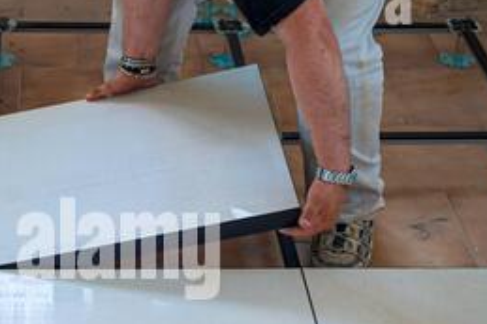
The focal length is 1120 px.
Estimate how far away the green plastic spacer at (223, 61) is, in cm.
270.1
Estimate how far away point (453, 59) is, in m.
2.732
